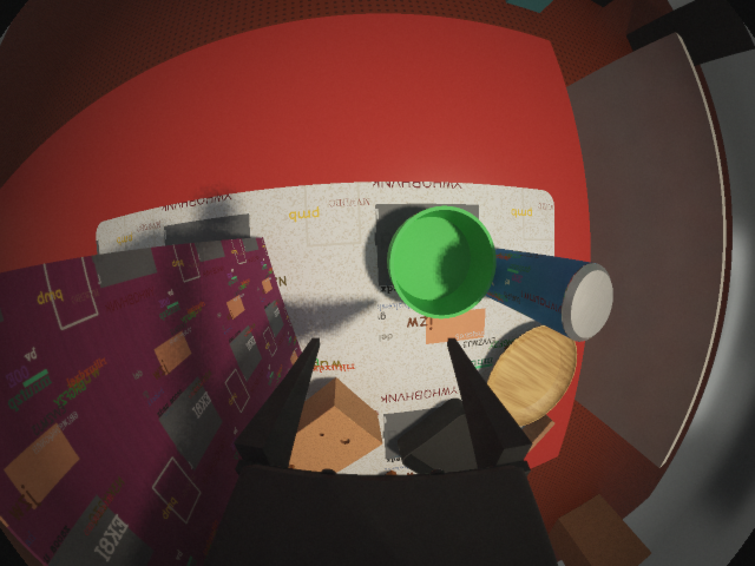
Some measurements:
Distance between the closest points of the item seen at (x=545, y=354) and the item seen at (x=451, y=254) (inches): 3.2 inches
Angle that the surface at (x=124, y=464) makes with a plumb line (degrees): 0 degrees
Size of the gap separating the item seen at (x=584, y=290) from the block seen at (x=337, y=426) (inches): 6.7 inches
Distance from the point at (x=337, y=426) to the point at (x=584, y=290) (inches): 8.8 inches
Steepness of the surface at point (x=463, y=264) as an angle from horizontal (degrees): 2 degrees
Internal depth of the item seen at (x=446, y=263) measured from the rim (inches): 1.5 inches
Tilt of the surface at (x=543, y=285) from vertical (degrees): 0 degrees
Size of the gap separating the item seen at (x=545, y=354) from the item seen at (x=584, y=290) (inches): 1.7 inches
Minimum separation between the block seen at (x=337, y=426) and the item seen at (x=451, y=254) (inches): 4.2 inches
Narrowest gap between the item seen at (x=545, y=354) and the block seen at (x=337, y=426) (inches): 4.7 inches
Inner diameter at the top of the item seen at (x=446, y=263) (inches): 3.4 inches
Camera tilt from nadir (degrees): 12 degrees
